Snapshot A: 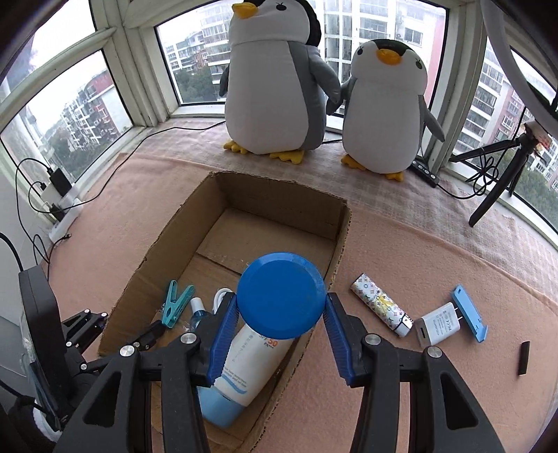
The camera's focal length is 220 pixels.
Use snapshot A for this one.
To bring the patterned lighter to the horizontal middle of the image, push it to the left.
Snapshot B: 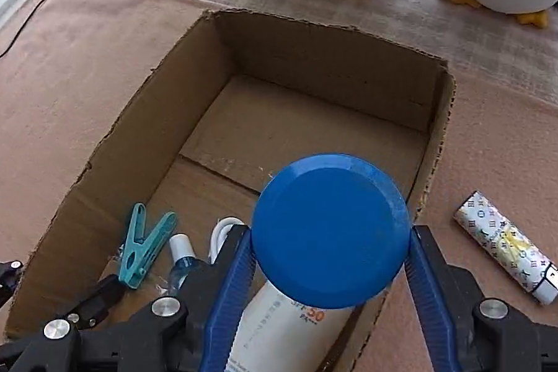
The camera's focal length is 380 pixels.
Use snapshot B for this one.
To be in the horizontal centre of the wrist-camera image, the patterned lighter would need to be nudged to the left.
